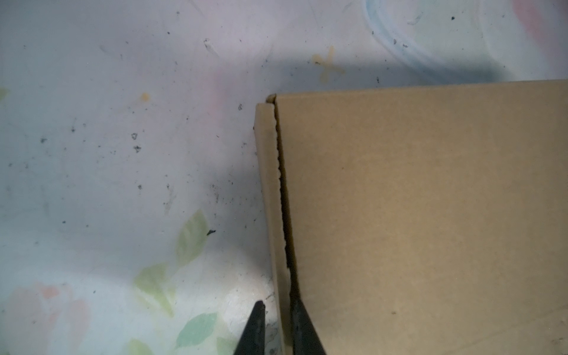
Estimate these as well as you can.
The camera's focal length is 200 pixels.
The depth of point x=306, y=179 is 0.09 meters.
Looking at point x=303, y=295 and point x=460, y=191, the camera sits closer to point x=303, y=295.
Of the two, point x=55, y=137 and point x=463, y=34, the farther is point x=463, y=34.
